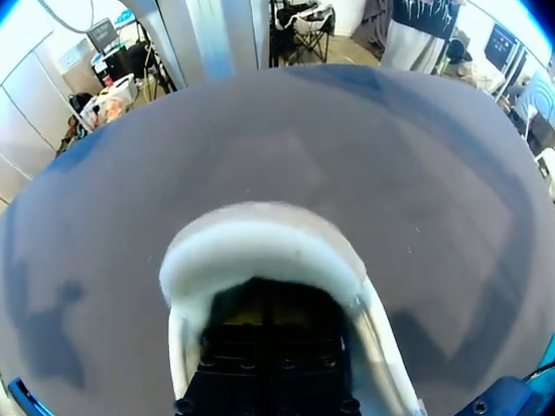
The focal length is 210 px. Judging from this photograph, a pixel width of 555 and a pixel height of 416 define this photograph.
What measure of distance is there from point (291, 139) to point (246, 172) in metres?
0.057

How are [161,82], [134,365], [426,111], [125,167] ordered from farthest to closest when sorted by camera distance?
[161,82] → [426,111] → [125,167] → [134,365]

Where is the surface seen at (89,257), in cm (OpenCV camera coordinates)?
(-19.6, 4.8, 15.3)

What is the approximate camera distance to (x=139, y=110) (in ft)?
0.811

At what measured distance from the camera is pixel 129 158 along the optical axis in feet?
0.669

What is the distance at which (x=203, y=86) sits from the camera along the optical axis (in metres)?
0.258

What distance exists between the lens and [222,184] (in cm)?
18.2

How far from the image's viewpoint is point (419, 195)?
174 millimetres

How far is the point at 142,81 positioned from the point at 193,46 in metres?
1.947

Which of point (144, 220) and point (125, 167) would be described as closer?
point (144, 220)

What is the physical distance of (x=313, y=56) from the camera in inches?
67.64

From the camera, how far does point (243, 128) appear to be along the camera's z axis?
0.694 feet

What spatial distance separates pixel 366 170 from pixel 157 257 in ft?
0.657

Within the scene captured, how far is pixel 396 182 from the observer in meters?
0.180

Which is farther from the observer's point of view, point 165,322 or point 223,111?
point 223,111

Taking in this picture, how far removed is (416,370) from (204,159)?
0.272m

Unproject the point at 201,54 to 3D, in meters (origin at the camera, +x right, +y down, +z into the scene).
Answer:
(-0.189, -0.403, 0.423)

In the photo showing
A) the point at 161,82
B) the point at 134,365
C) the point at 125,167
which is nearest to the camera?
the point at 134,365

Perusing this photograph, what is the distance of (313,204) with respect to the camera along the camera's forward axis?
0.171 meters

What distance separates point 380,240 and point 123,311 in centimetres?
22.7

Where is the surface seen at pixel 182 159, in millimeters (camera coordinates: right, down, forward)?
(-95, -50, 197)

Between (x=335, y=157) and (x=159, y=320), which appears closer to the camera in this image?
(x=159, y=320)

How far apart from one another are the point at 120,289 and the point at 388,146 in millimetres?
298
